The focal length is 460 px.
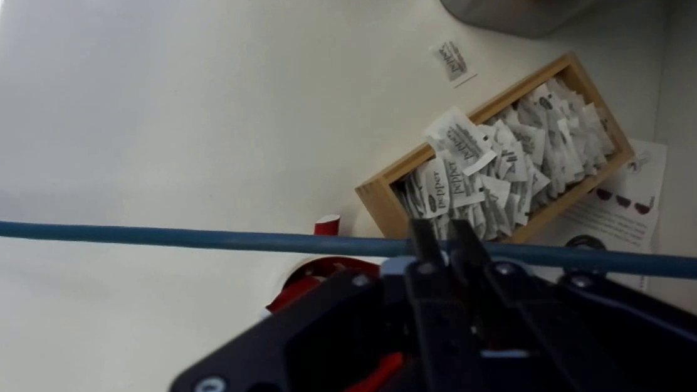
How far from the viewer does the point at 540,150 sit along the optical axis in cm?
31.0

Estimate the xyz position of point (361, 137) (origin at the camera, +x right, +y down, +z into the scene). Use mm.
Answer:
(10, -45, 356)

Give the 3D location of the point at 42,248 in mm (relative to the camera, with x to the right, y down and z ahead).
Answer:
(-200, 35, 303)

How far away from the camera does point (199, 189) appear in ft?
1.072

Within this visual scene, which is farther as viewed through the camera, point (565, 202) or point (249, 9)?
point (249, 9)

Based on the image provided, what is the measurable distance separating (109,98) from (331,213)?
174 mm

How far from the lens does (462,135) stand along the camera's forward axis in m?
0.300

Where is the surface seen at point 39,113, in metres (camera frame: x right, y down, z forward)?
(-0.205, -0.054, 0.309)

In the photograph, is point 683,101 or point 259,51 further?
point 683,101

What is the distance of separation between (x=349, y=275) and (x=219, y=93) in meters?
0.251

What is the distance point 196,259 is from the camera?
1.059ft

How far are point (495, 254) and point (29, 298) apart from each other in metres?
0.294

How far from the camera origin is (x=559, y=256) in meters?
0.176

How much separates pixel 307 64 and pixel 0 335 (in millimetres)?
274

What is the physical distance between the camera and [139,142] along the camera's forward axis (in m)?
0.320

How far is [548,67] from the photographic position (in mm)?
335

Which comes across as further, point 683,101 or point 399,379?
point 683,101

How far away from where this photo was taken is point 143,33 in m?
0.326

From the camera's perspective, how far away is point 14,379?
0.967 ft

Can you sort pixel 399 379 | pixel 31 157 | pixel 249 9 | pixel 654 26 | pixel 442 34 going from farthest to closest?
pixel 654 26, pixel 442 34, pixel 249 9, pixel 31 157, pixel 399 379

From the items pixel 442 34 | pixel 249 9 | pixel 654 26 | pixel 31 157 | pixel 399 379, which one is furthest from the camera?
pixel 654 26

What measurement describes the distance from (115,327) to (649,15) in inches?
20.53

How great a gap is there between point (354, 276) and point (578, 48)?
15.18 inches
